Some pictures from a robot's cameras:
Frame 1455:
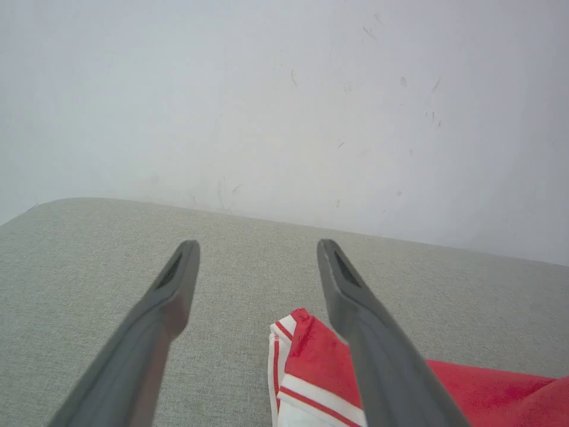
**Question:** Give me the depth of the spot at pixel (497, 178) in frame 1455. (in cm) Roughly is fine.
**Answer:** 64

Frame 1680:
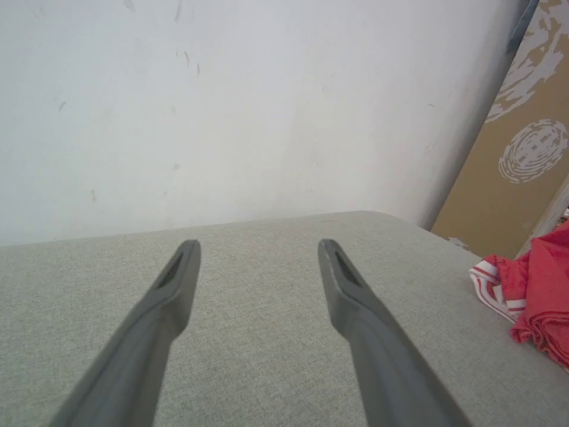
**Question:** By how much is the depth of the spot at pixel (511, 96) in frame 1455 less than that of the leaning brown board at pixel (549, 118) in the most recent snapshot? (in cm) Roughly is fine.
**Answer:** 15

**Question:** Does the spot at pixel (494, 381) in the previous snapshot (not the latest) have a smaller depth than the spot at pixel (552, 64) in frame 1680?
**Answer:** Yes

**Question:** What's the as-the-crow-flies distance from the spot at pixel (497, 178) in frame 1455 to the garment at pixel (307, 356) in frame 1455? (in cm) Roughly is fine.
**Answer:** 64

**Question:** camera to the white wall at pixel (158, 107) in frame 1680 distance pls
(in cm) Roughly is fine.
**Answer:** 43

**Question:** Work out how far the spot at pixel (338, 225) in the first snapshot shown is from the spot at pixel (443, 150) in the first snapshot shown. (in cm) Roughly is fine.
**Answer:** 26

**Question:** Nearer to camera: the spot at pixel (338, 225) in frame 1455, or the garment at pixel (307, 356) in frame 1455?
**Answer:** garment at pixel (307, 356) in frame 1455

